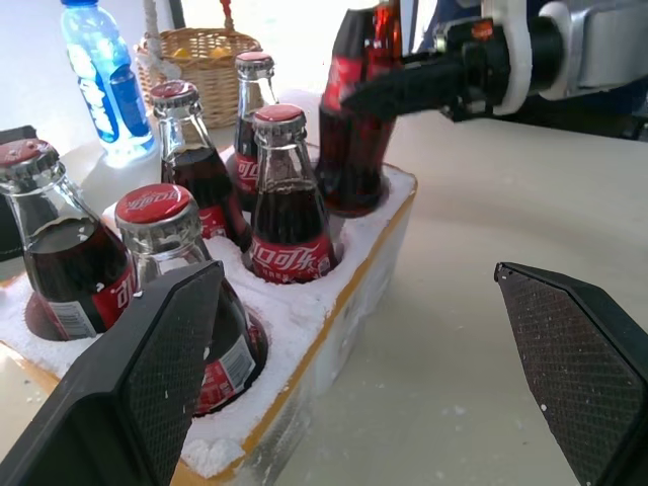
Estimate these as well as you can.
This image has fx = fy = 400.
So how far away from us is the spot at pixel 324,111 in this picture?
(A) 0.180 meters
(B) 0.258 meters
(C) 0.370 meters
(B)
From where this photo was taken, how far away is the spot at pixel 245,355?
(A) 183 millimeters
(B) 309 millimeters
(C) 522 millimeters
(A)
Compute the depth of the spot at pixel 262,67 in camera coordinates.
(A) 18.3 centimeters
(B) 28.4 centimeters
(B)
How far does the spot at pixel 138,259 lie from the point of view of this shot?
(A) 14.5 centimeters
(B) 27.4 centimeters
(A)
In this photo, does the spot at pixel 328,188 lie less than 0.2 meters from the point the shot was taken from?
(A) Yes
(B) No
(B)
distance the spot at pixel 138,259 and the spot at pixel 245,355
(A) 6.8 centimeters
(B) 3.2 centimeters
(A)
